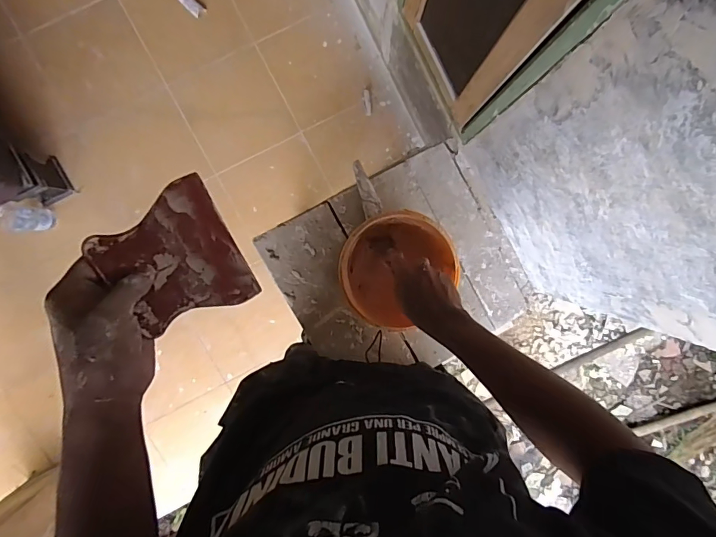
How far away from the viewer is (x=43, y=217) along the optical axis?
173.0cm

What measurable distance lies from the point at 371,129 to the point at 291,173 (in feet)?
1.247

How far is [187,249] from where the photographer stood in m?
0.391

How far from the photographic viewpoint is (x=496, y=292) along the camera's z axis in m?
0.752

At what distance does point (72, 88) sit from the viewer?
5.782 ft

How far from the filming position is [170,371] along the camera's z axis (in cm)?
183.8

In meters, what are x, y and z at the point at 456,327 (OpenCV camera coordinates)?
(0.120, 0.070, 0.506)

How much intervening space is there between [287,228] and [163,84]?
135.7cm

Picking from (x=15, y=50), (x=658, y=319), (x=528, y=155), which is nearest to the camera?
(x=658, y=319)

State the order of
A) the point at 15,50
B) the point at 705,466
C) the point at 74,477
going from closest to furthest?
the point at 74,477 < the point at 15,50 < the point at 705,466

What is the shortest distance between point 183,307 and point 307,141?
1.521 metres

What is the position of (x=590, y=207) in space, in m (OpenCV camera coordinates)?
(0.471, -0.124, 0.823)

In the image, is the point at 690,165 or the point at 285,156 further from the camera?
the point at 285,156

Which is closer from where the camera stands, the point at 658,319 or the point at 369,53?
the point at 658,319

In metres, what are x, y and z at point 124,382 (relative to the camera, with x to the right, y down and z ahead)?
(-0.170, 0.084, 0.333)

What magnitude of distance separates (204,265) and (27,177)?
1.581 m

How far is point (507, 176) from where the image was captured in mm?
1139

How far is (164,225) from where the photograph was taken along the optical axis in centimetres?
37.9

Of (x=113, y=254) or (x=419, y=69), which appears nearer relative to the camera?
(x=113, y=254)

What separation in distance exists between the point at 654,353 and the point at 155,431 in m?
2.271

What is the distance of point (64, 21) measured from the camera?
1739 millimetres

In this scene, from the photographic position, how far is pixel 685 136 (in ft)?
1.723

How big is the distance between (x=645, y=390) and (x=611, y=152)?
5.917 ft
